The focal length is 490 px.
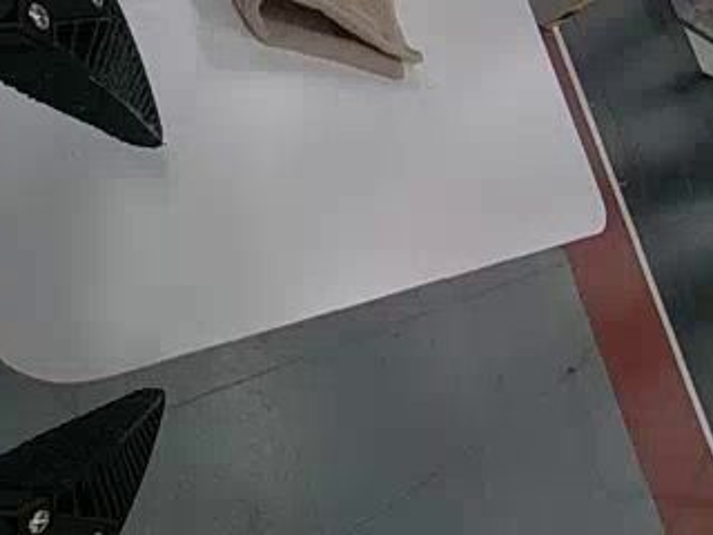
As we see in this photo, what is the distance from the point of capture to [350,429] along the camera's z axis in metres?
1.251

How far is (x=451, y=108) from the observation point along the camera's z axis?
0.433m

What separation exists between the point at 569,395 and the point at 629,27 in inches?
144.44

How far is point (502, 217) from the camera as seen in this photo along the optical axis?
434mm

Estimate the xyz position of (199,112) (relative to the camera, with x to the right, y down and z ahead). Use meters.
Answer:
(-0.089, -0.088, 0.272)

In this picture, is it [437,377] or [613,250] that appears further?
[613,250]

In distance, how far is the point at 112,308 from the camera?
0.708 ft

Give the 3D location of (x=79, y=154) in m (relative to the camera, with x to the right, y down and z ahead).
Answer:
(-0.130, -0.053, 0.225)

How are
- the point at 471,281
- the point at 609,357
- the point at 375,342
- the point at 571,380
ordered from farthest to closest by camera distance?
the point at 609,357 > the point at 571,380 > the point at 471,281 > the point at 375,342

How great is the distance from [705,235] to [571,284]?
219.1 centimetres

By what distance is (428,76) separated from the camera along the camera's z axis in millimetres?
425

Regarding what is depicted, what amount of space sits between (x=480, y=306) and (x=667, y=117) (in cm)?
336.8

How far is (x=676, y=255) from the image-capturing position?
3095 millimetres

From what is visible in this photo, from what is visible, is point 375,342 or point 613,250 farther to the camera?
point 613,250

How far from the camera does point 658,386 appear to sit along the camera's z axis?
2.412 metres

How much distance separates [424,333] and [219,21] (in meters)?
1.303

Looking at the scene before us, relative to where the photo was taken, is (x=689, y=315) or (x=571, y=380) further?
(x=689, y=315)

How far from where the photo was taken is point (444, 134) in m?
0.415

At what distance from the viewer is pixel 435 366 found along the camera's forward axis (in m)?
1.502

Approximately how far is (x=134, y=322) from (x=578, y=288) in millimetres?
2269

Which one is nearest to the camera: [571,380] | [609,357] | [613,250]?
[571,380]

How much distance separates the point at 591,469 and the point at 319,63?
201.3 cm

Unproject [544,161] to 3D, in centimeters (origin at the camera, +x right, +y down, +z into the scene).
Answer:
(20.0, -11.3, 51.4)
